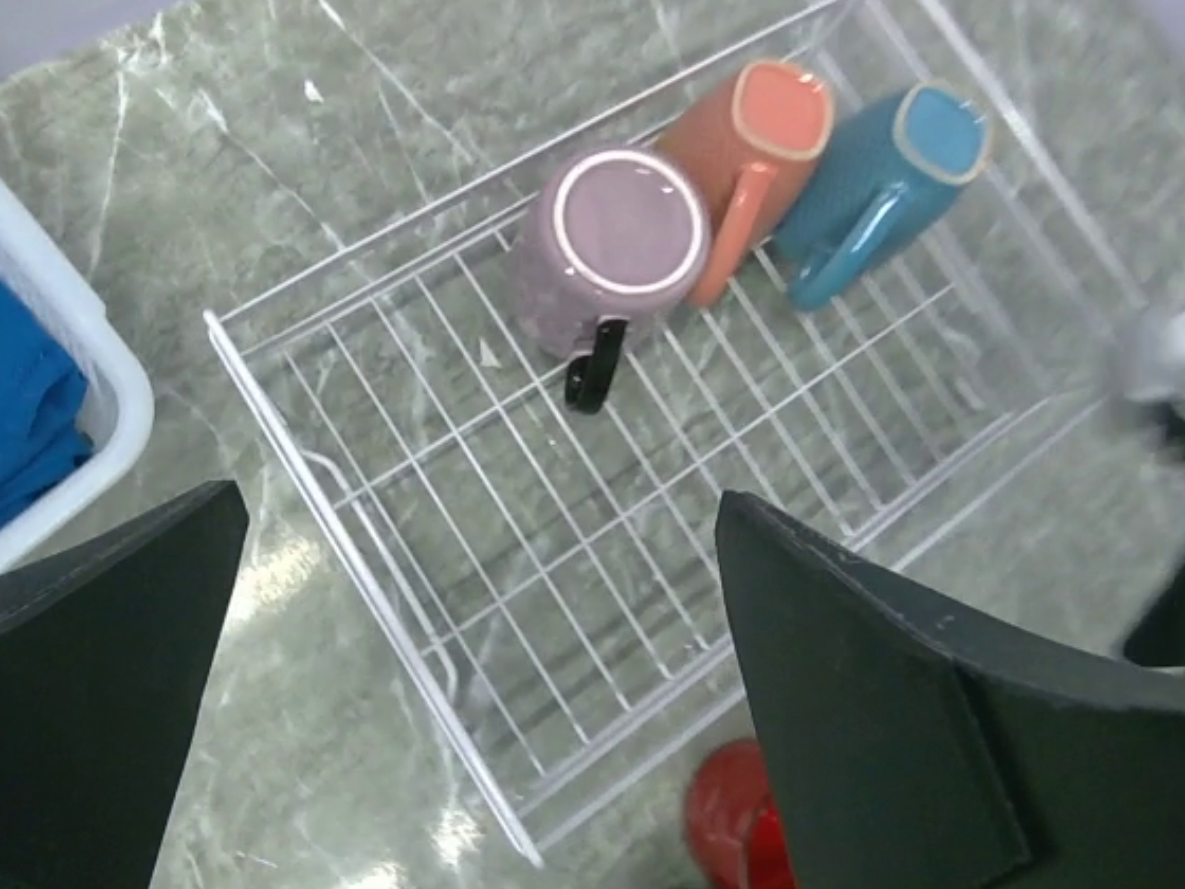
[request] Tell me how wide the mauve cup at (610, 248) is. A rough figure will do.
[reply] Looks like 8 centimeters.
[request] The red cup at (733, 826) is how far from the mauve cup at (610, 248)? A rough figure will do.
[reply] They're about 28 centimeters apart.
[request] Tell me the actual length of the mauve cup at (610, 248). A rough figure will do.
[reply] Looks like 11 centimeters.
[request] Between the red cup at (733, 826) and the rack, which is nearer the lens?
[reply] The red cup, by the look of it.
